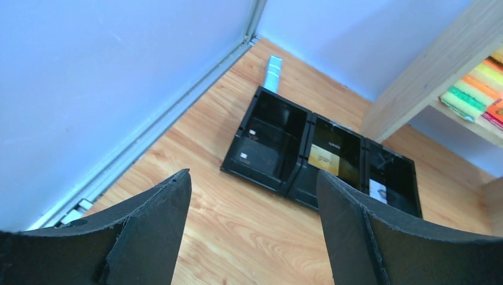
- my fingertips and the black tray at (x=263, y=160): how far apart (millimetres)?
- 348 mm
